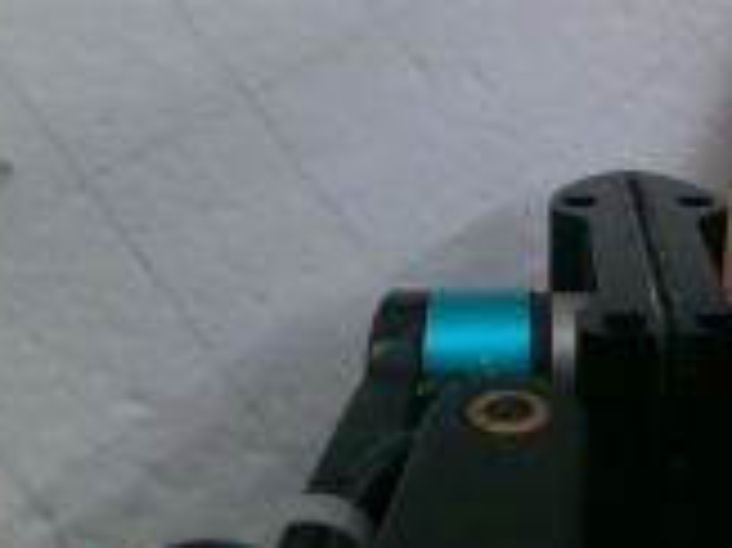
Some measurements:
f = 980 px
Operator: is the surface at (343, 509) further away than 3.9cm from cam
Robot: yes
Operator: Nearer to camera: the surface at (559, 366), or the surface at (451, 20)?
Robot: the surface at (559, 366)
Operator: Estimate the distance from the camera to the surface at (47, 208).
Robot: 10.3cm
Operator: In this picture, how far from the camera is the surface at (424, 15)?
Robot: 12.1cm
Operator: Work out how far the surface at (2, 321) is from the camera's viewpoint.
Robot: 9.8cm
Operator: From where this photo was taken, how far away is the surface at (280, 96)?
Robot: 11.3cm
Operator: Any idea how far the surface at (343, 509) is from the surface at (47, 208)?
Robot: 5.1cm
